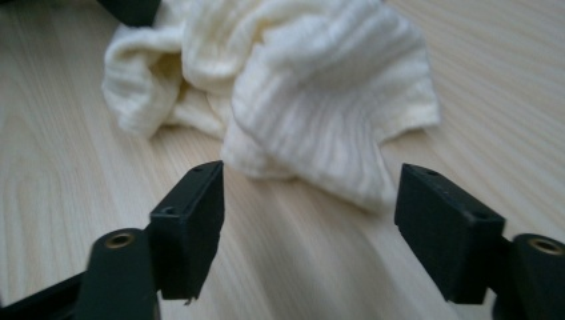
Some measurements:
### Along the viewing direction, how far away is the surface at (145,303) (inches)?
Somewhere near 1.7 inches.

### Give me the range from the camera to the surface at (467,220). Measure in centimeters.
Maybe 6.8 centimeters.

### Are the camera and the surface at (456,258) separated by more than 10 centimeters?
No.

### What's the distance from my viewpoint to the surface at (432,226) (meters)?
That's 0.081 meters.

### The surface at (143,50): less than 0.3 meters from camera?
Yes.

